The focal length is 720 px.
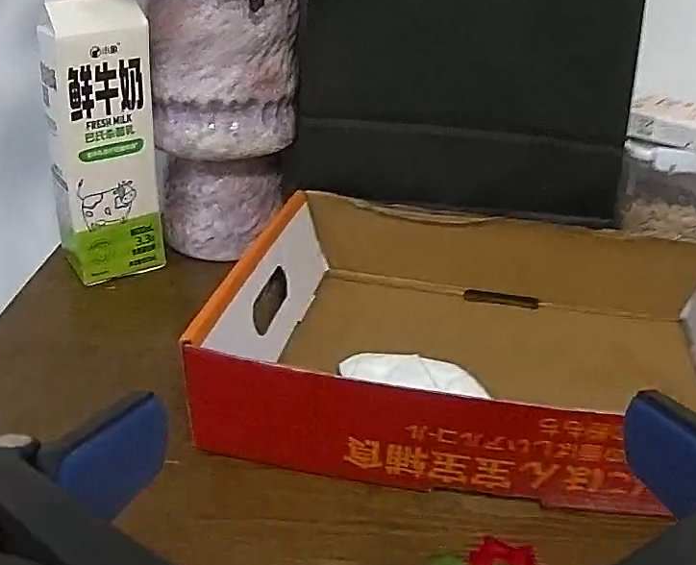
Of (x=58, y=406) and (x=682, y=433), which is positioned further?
(x=58, y=406)

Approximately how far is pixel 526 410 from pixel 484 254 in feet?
0.762

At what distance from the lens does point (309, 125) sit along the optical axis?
1.778 ft

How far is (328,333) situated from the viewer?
50.6 cm

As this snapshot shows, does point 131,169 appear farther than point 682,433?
Yes

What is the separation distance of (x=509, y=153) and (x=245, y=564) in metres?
0.362

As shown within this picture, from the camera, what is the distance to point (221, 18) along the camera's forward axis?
0.490 m

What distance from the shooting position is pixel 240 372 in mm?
353

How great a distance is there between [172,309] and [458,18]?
0.302m

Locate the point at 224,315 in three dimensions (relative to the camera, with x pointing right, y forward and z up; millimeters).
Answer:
(-70, 402, -19)

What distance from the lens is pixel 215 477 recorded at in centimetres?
37.7

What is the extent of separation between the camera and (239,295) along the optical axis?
424 millimetres

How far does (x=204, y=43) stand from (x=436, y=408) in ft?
1.049

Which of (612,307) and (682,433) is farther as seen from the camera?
(612,307)

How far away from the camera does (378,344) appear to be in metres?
0.501

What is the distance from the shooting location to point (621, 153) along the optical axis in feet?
1.725

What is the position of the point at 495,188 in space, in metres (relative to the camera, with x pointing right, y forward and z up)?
(0.115, 0.551, 0.073)
